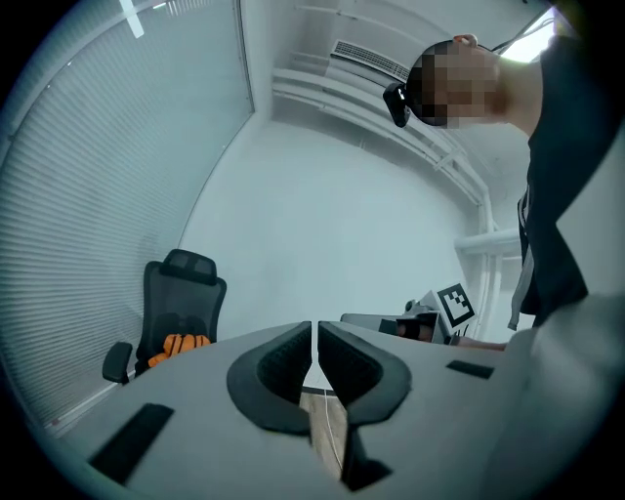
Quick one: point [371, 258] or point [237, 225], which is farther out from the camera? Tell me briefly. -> The more distant is point [371, 258].
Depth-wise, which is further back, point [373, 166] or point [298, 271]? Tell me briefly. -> It would be point [373, 166].
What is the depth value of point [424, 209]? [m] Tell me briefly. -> I'd estimate 1.49 meters.
